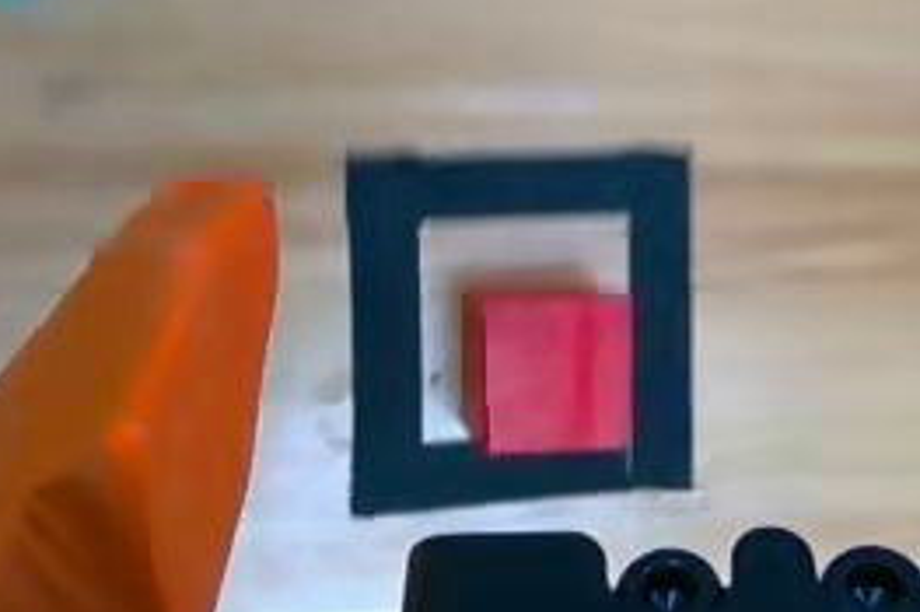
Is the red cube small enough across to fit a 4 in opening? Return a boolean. true
